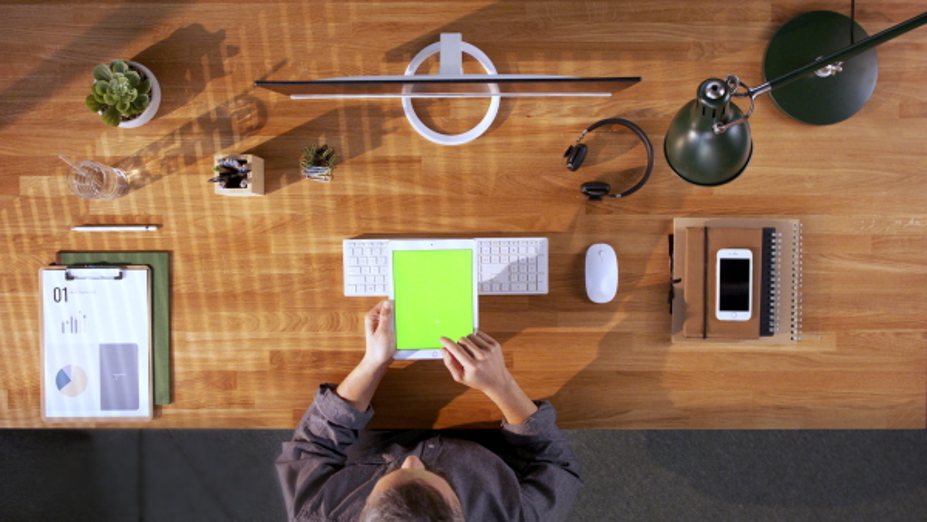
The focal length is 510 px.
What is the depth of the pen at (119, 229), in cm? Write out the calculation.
Edge pixels: (71, 228), (158, 228)
Physical size across the view ~ 22.4 cm
Size in the image = 158 - 71 = 87 px
Distance = focal length * physical size / size in the image = 510 * 22.4 / 87 = 131.3 cm
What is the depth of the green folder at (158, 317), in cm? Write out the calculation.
Edge pixels: (155, 250), (156, 405)
Physical size across the view ~ 40.0 cm
Size in the image = sqrt((156 - 155)**2 + (405 - 250)**2) = 155 px
Distance = focal length * physical size / size in the image = 510 * 40.0 / 155 = 131.6 cm
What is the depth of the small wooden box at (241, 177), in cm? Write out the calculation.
Edge pixels: (210, 179), (264, 178)
Physical size across the view ~ 13.3 cm
Size in the image = sqrt((264 - 210)**2 + (179 - 178)**2) = 54 px
Distance = focal length * physical size / size in the image = 510 * 13.3 / 54 = 125.6 cm
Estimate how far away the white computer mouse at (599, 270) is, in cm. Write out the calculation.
Edge pixels: (601, 243), (601, 303)
Physical size across the view ~ 15.3 cm
Size in the image = 303 - 243 = 60 px
Distance = focal length * physical size / size in the image = 510 * 15.3 / 60 = 130.1 cm
